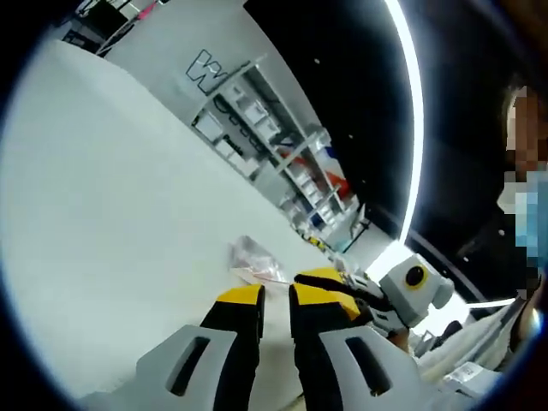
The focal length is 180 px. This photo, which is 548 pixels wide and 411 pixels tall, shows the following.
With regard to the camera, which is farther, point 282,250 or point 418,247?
point 418,247

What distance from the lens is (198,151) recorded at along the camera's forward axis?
595mm

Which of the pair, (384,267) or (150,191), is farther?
(384,267)

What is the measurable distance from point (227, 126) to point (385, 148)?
2.55 meters

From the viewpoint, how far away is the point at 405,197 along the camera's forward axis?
2.94 meters

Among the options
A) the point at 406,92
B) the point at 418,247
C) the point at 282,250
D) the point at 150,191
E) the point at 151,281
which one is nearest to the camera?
the point at 151,281

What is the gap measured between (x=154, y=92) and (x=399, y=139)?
3.56 meters

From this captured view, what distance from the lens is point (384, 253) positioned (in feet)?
13.06

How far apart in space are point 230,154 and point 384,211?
144.56 inches

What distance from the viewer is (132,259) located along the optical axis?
3.22 inches

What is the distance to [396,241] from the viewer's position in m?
3.98

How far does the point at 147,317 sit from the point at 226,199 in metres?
0.36

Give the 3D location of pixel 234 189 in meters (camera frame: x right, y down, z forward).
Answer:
(-0.141, -0.059, 0.588)

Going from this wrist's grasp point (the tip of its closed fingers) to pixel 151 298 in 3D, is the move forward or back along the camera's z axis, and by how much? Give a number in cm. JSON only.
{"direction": "back", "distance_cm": 5.0}

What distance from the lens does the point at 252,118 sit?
2032mm

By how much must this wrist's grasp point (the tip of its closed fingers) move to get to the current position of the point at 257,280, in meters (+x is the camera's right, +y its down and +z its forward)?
(-0.020, 0.033, 0.070)

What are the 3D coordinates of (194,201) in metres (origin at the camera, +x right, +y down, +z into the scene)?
(-0.118, -0.009, 0.242)

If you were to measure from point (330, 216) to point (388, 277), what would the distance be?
11.637 feet

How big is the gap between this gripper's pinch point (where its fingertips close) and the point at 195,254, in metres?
0.08

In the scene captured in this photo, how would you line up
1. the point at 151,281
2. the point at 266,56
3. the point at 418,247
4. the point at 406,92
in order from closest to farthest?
the point at 151,281 < the point at 406,92 < the point at 266,56 < the point at 418,247

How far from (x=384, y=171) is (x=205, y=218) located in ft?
11.64

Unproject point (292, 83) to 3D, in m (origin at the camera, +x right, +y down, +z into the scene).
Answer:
(0.257, -2.018, 2.436)

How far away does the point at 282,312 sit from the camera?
0.19 metres

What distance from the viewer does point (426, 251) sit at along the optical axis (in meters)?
3.08

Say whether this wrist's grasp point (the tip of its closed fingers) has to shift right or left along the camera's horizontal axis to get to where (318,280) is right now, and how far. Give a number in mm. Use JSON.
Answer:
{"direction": "right", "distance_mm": 39}

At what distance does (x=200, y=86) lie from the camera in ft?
6.12
